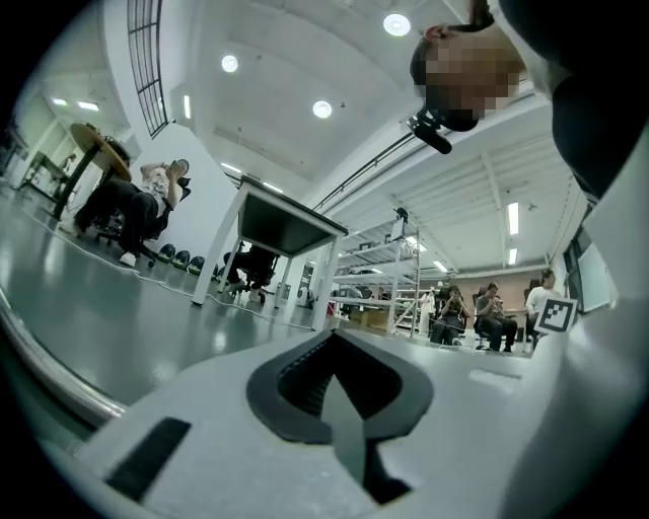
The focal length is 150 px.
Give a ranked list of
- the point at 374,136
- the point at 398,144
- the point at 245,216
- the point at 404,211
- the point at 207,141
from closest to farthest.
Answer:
1. the point at 245,216
2. the point at 404,211
3. the point at 398,144
4. the point at 374,136
5. the point at 207,141

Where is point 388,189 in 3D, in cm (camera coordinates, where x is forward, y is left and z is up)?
(254.6, -111.1, 124.5)

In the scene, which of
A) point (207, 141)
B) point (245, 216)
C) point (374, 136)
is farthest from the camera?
point (207, 141)

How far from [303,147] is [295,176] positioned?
1777 millimetres

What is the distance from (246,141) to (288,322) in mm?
7674

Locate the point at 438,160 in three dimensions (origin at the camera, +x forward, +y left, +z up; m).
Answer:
(1.721, -1.613, 1.412)

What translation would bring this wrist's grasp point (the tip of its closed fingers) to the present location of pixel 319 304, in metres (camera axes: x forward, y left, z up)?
(0.859, 0.060, -0.256)

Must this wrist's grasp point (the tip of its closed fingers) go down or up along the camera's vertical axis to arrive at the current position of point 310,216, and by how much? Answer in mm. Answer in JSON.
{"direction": "up", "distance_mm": 322}

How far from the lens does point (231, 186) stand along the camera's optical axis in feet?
11.08

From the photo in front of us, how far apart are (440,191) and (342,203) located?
2117mm

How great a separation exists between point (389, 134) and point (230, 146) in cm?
679.6

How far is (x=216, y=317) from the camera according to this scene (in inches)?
22.48

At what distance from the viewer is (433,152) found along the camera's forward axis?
165.8 centimetres

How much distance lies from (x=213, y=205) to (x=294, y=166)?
459.0cm

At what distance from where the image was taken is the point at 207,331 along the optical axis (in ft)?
1.31

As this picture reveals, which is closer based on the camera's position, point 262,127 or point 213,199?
point 213,199

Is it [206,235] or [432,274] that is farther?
[432,274]

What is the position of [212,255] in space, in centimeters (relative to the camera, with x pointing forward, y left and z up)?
(65.9, 57.7, 0.6)

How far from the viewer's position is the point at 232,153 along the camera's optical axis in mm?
5863

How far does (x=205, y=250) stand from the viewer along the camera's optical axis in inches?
112.27

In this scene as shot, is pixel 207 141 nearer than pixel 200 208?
No

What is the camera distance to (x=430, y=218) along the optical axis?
3208 millimetres

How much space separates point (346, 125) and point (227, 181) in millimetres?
4167

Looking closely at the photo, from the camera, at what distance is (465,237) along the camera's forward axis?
3397 millimetres

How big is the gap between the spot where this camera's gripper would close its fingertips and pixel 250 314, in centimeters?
97.2

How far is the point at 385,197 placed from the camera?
9.172ft

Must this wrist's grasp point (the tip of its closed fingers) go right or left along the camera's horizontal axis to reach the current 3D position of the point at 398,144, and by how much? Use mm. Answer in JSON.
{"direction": "right", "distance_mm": 1506}
